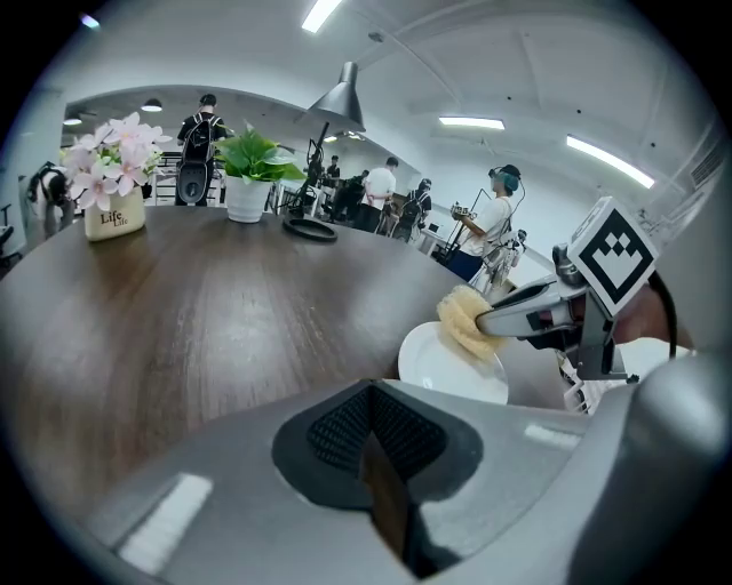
As the crow flies, the surface at (326, 345) to the surface at (421, 437) is 10.4 centimetres.
As the crow flies, the surface at (431, 410) to the surface at (349, 359) is 8.8 centimetres.
As the crow flies, the surface at (225, 341) to the surface at (311, 272) is 15.3 centimetres.
From the viewpoint of this photo, the surface at (326, 345) is 14.4 centimetres away.
Relative to the camera, the surface at (431, 384) sits at a depth of 14.1 centimetres.
The estimated depth of the surface at (349, 359) from the camera is 14.0 centimetres.
Along the camera's viewing axis, the surface at (421, 437) is 5.9 centimetres out.
Between the surface at (311, 272) and the surface at (225, 341), the greater distance from the camera belongs to the surface at (311, 272).
